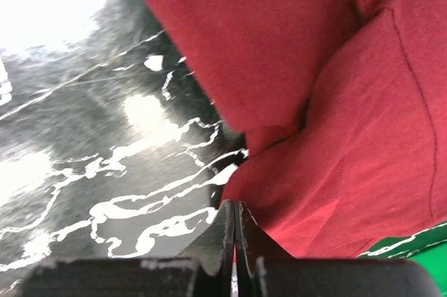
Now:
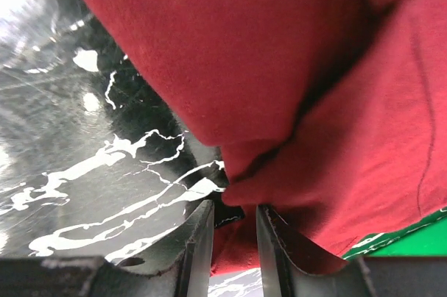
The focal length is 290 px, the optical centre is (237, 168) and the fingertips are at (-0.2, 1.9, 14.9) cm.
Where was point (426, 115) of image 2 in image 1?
[426, 120]
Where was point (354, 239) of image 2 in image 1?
[370, 241]
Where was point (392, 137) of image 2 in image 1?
[396, 138]
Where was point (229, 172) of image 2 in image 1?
[250, 157]
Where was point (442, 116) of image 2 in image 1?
[441, 121]
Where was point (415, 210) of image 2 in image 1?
[428, 216]
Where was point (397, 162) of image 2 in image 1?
[403, 163]
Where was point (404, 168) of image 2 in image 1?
[412, 170]
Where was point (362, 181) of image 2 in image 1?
[371, 180]
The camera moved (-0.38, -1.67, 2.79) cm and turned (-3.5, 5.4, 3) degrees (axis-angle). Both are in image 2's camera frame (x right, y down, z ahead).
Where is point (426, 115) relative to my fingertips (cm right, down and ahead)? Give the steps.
Match in image 1: (426, 120)
Lens distortion: small
Without the rotation = (426, 120) rotated by (3.5, -5.4, -3) degrees = (388, 96)
Parallax in x = 388 - 426 = -38 px
Pixels from centre = 388 - 237 = 151 px
Depth = (focal length * move right - pixels from centre * move ahead) / parallax = (290 * (-0.38) - 151 * 2.79) / (-38) = (-110.2 - 421.29) / (-38) = -531.49 / (-38) = 14.0 cm
Right of the camera ≈ 9.3 cm
Down from the camera ≈ -2.6 cm
Offset = (right, down, depth) - fingertips = (9.3, -2.6, 14.0) - (-0.2, 1.9, 14.9) = (9.5, -4.5, -0.9) cm
Would closing now pinch that exact spot? no
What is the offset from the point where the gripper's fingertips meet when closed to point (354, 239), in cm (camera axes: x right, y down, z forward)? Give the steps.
Match in image 1: (370, 241)
Lens distortion: small
Without the rotation = (370, 241) rotated by (3.5, -5.4, -3) degrees = (340, 214)
Parallax in y = 214 - 239 = -25 px
Pixels from centre = 214 - 168 = 46 px
Depth = (focal length * move down - pixels from centre * move ahead) / parallax = (290 * (-1.67) - 46 * 2.79) / (-25) = (-484.3 - 128.34) / (-25) = -612.64 / (-25) = 24.5 cm
Right of the camera = (x - centre x) * depth / focal length = (354 - 237) * 24.5 / 290 = 9.9 cm
Down from the camera = (y - centre y) * depth / focal length = (239 - 168) * 24.5 / 290 = 6.0 cm
Offset = (right, down, depth) - fingertips = (9.9, 6.0, 24.5) - (-0.2, 1.9, 14.9) = (10.1, 4.1, 9.6) cm
Would closing now pinch that exact spot? no
